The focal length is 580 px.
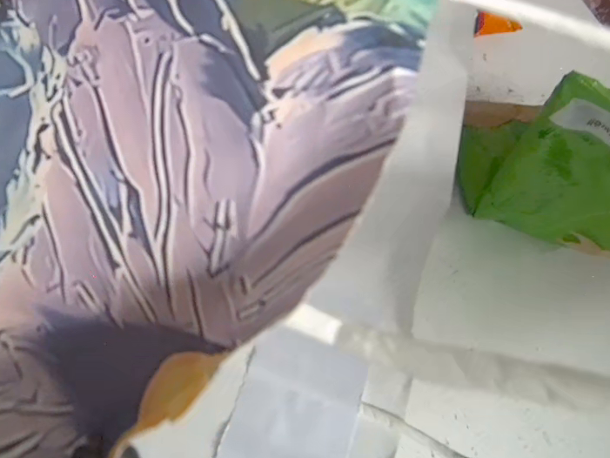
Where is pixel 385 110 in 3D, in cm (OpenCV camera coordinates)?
(1.1, -1.7, 9.8)

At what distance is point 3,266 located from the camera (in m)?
0.094

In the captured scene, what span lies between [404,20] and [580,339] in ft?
1.457

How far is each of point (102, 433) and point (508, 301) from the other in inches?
16.65

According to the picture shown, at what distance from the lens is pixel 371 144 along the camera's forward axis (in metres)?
0.098

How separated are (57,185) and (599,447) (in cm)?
45.5

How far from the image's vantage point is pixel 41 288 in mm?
94

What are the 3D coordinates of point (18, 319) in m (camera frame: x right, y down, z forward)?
(-0.047, 0.015, 0.092)

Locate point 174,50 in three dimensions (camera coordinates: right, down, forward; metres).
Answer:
(-0.023, -0.030, 0.103)

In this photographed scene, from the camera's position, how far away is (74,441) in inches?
3.46

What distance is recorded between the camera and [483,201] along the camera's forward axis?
18.68 inches

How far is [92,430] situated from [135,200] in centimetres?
3.4

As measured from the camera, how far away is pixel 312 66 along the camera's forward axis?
10.1cm

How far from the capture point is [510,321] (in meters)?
0.475

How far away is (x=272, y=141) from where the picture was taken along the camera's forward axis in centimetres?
9.9

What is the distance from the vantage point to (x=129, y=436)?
0.303 feet
